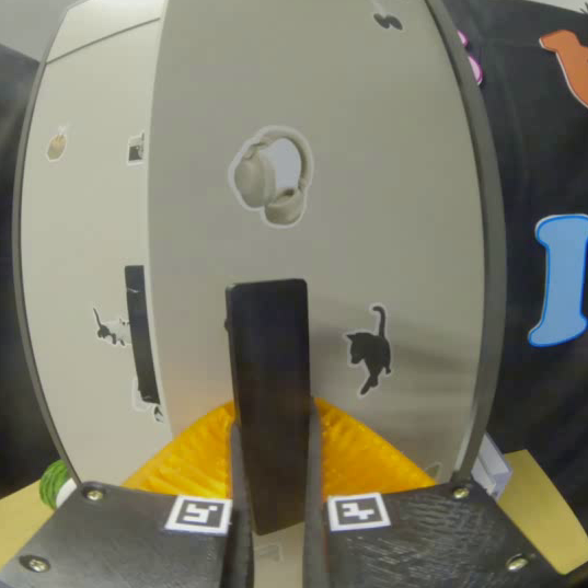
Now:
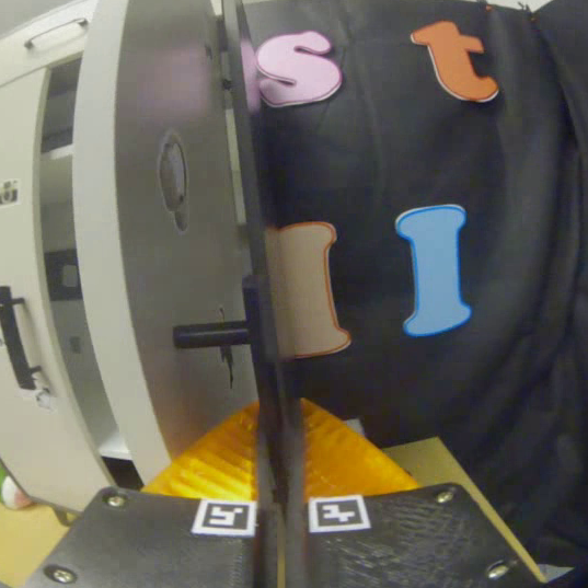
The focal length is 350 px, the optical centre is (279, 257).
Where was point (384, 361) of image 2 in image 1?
[503, 371]
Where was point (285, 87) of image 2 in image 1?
hidden
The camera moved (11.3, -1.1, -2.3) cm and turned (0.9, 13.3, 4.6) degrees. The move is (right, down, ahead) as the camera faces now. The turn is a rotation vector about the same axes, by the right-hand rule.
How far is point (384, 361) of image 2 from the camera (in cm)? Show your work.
Same point in image 1: (503, 371)
Lens distortion: too large to triangulate
Depth: about 70.5 cm
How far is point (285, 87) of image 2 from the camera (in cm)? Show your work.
Same point in image 1: hidden, so can't triangulate
Depth: about 67.0 cm
